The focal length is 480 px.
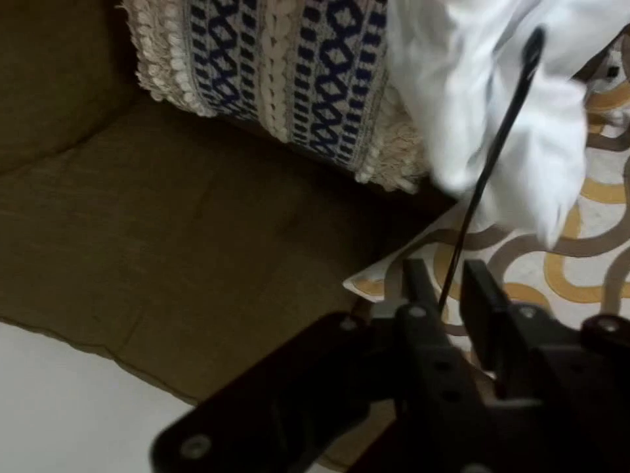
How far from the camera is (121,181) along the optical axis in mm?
841

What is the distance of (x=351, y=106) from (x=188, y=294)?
426mm

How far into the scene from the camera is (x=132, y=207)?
82.8 centimetres

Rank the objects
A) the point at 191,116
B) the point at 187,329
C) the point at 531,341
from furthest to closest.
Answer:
the point at 191,116, the point at 187,329, the point at 531,341

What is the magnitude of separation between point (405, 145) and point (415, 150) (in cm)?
1.9

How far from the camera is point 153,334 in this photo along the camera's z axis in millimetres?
813

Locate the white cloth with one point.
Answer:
(537, 150)

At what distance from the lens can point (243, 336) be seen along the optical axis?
794 mm

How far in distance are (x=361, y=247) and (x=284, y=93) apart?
34.1cm

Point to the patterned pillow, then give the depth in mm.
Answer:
(625,243), 510 mm

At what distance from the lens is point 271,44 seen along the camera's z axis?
20.95 inches

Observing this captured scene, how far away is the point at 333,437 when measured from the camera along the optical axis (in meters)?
0.115

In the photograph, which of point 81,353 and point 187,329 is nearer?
point 187,329

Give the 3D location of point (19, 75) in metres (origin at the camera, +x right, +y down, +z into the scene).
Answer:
(-0.421, -0.231, 0.727)

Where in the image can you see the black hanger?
(497, 141)

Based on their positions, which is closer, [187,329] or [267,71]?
[267,71]

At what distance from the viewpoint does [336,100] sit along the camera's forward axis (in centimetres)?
55.7

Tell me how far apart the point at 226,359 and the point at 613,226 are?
0.591 meters

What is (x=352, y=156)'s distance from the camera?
2.097ft

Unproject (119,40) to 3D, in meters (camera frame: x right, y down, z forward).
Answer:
(-0.319, -0.323, 0.824)
